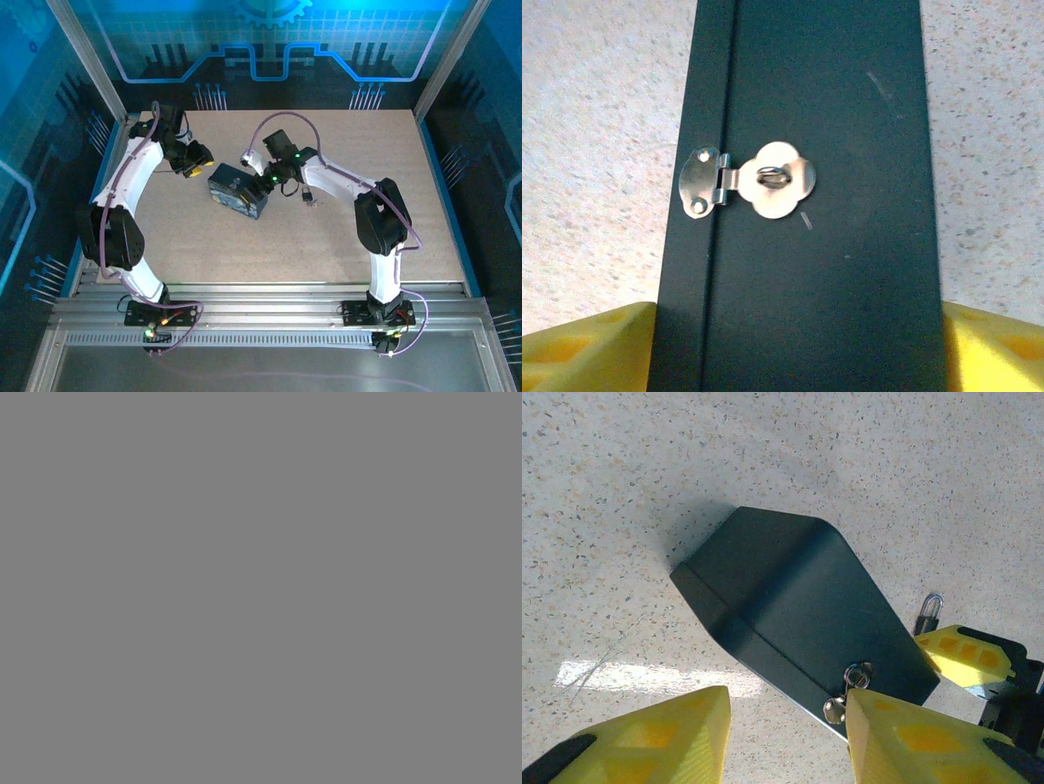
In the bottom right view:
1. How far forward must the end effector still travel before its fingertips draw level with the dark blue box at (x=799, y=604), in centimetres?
6 cm
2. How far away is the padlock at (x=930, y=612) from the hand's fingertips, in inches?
14 in
